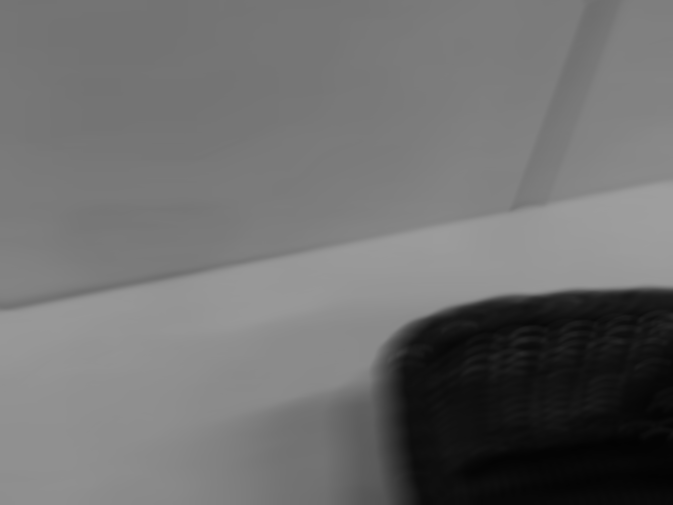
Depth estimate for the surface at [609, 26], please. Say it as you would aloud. forty-four centimetres
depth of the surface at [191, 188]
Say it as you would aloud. forty-five centimetres
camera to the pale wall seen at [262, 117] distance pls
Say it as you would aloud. forty-two centimetres
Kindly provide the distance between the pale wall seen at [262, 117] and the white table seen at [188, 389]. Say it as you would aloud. nineteen centimetres
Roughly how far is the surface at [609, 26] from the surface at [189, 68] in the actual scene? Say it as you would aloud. twenty-nine centimetres
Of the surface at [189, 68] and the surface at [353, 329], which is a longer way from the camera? the surface at [353, 329]
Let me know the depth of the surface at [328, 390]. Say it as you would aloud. forty-five centimetres
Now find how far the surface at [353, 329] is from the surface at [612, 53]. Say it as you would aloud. twenty-seven centimetres
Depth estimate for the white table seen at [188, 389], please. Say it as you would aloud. forty-four centimetres
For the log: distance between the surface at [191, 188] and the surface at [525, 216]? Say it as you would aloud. twenty-nine centimetres
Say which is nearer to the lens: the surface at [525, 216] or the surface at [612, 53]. the surface at [612, 53]
